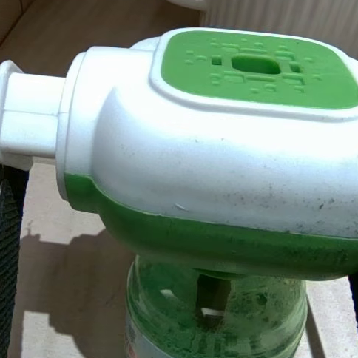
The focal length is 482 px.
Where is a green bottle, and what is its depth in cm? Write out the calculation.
Location: (214, 334)
Edges: (125, 330), (294, 356)
Size in pixels = √((294 - 125)² + (356 - 330)²) = 171 px
Actual size ≈ 3.6 cm
Distance = focal length × actual size / size in pixels = 482 × 3.6 / 171 = 10.1 cm
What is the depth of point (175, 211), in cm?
6.7
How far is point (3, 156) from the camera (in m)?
0.078
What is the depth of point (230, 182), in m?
0.064
